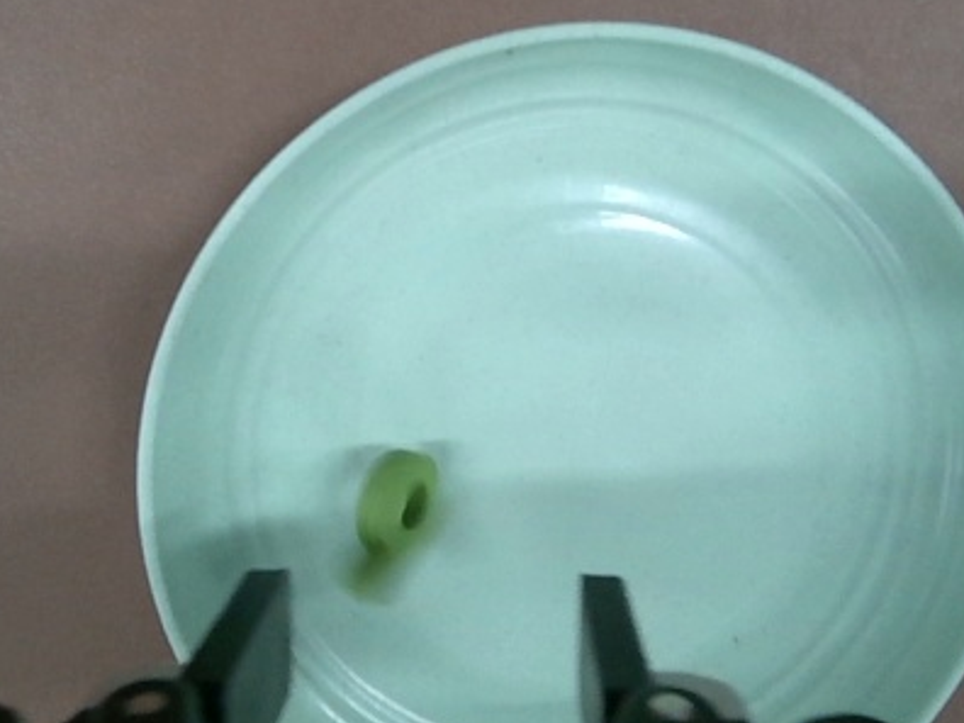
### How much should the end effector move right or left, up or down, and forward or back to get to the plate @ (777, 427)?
Move 3.1 in to the right, 0.9 in up and 2.6 in forward.

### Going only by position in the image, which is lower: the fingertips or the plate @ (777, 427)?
The fingertips are lower in the image.

